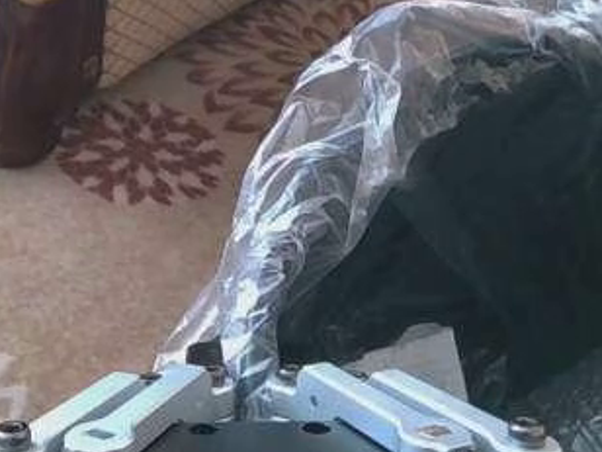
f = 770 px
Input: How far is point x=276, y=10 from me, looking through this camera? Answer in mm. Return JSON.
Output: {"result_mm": 1344}
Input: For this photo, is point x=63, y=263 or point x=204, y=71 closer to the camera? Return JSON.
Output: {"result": "point x=63, y=263"}
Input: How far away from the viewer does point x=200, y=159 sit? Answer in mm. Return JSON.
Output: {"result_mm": 989}
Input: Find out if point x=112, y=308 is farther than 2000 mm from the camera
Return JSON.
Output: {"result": false}
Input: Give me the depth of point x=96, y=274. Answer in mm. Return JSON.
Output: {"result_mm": 804}
